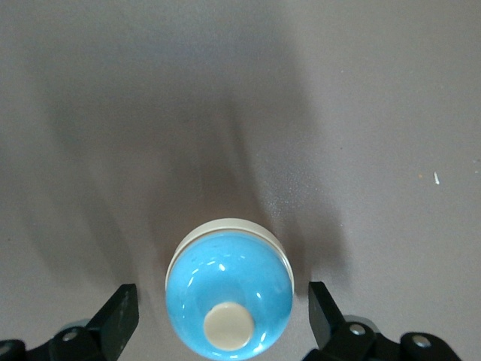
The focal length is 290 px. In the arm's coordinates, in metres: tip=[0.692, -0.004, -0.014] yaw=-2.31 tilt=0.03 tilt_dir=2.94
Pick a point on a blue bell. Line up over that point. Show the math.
Blue bell: pixel (230, 293)
Going straight down, the gripper lands at: (223, 287)
Offset right in the picture: about 0.006 m
Offset up in the picture: about 0.024 m (measured parallel to the ground, though from here the point appears below the landing spot)
Picture right, in the arm's axes = (cos(yaw), sin(yaw)) = (cos(-2.31), sin(-2.31)) = (-0.674, -0.739)
Picture up, in the arm's axes = (-sin(yaw), cos(yaw)) = (0.739, -0.674)
Move = offset right * picture right + offset up * picture up = 0.006 * (-0.674, -0.739) + 0.024 * (0.739, -0.674) = (0.014, -0.021) m
New position = tip + move = (0.692, -0.004) + (0.014, -0.021) = (0.706, -0.025) m
Length of the move = sqrt(0.014^2 + (-0.021)^2) = 0.025 m
Lined up already (within 0.02 m)? 0.025 >= 0.02, so no
